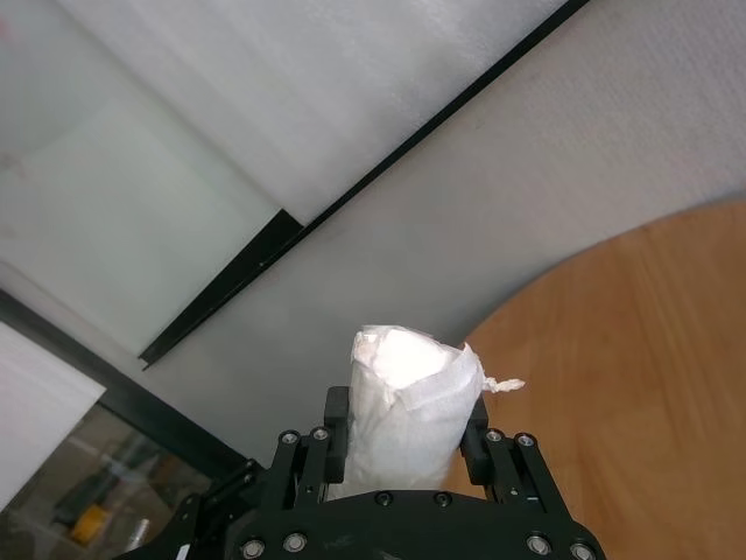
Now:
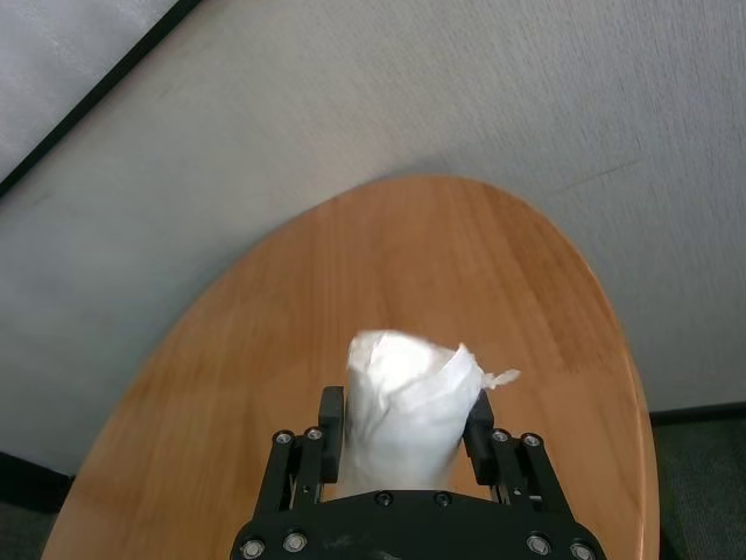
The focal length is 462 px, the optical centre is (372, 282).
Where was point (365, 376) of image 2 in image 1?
moved
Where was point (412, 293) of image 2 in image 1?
out of view
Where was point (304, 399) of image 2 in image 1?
[671, 447]
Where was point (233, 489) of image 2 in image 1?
hidden
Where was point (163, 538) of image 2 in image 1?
out of view
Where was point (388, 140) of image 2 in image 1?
[733, 157]
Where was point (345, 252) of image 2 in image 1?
[682, 284]
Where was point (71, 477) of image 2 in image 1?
hidden
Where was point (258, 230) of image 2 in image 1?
[539, 262]
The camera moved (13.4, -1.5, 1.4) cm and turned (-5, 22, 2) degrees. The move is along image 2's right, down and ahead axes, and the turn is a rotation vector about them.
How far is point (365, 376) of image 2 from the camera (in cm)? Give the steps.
In image 1: it moved, so can't triangulate
Estimated depth ≈ 14.9 cm
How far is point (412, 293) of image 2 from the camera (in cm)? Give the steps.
In image 1: out of view, so can't triangulate
Estimated depth ≈ 37.7 cm
